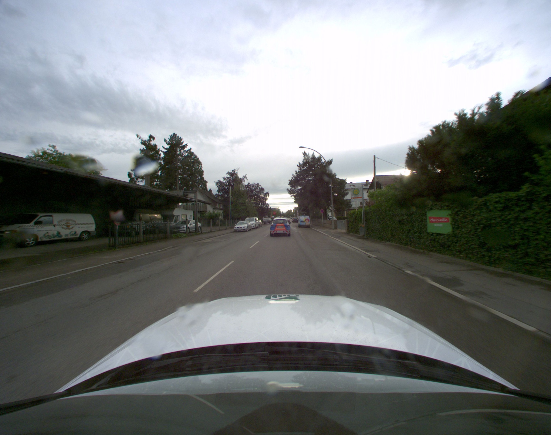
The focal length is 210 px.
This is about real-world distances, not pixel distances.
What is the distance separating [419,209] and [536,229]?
13.1 ft

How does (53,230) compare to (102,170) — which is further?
(102,170)

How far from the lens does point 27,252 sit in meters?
9.64

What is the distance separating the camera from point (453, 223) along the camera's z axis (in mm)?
6603

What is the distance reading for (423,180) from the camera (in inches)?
310

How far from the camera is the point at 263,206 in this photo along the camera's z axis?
6803 centimetres

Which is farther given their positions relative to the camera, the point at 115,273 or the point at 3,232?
the point at 3,232

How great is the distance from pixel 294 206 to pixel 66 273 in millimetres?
65863

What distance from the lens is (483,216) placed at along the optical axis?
18.2 feet

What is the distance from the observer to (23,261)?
8189 mm

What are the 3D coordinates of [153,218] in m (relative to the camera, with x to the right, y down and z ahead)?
(-12.60, 0.26, 20.60)

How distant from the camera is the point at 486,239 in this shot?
18.1 feet

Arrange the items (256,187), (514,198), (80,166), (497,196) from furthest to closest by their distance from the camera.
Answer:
(256,187) → (80,166) → (497,196) → (514,198)

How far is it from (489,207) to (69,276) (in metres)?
12.3

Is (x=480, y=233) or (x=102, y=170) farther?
(x=102, y=170)

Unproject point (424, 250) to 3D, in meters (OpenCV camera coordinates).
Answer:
(5.64, 1.33, 8.00)

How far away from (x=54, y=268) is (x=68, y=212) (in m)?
9.11

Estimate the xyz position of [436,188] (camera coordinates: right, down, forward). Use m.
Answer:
(5.85, -1.02, 7.69)

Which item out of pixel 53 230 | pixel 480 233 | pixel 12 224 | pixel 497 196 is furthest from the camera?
pixel 53 230

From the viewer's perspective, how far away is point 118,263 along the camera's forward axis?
8.18m

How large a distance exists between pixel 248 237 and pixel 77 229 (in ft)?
37.2

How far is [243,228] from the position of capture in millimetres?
26420

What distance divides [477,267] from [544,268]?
1.33 metres
